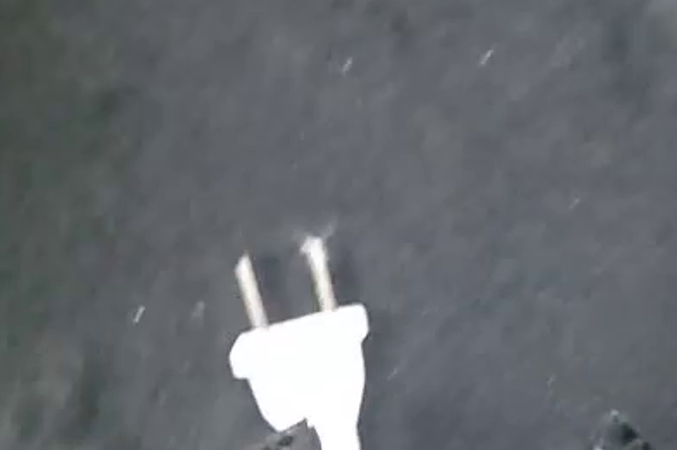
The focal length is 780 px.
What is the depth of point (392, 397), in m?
0.152
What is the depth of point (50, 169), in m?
0.135
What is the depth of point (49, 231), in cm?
13.7
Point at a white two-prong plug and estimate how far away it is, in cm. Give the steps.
Location: (301, 366)
Endpoints: (249, 381), (363, 380)
Apparent span = sqrt((363 - 249)^2 + (381 - 380)^2) = 114 px
Physical span: about 2.1 cm
Depth = focal length * physical span / apparent span = 780 * 2.1 / 114 = 14.4 cm
